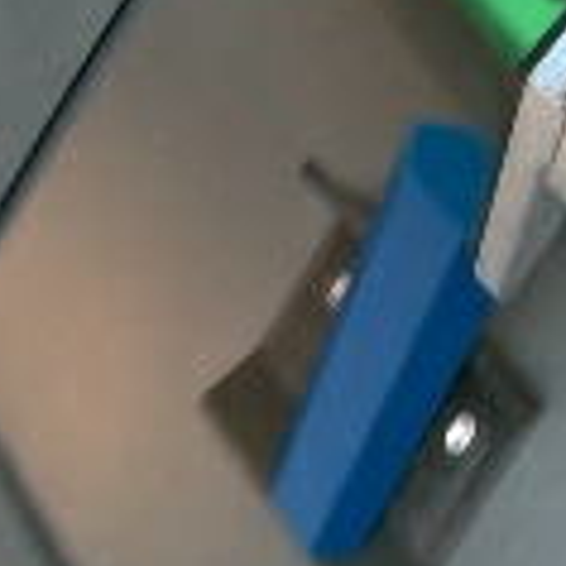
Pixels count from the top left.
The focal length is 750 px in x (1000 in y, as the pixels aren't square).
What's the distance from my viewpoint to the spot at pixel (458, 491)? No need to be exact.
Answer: About 35 centimetres
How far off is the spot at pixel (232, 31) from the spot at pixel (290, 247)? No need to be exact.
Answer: About 10 centimetres
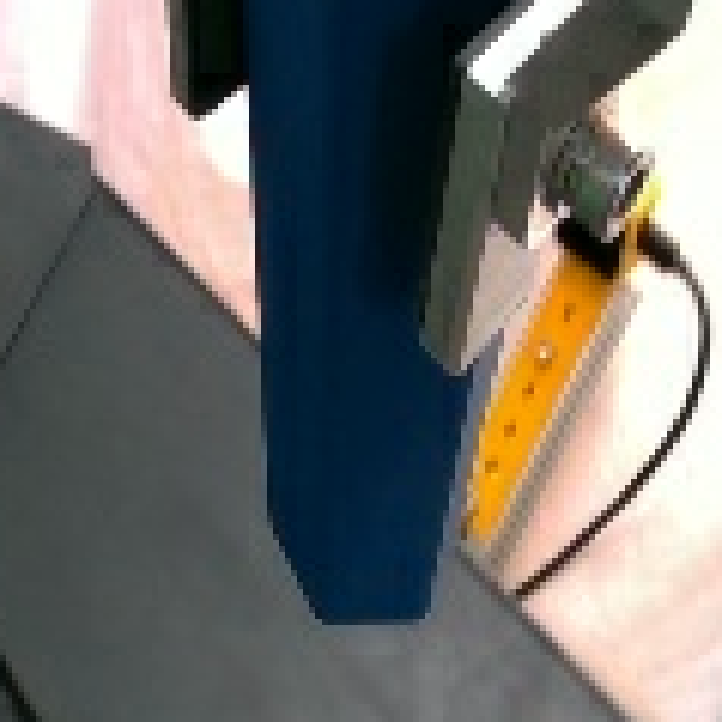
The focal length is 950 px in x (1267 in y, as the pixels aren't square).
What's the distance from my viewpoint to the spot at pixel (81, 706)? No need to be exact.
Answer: About 45 centimetres
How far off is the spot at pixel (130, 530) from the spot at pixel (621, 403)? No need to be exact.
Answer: About 29 centimetres
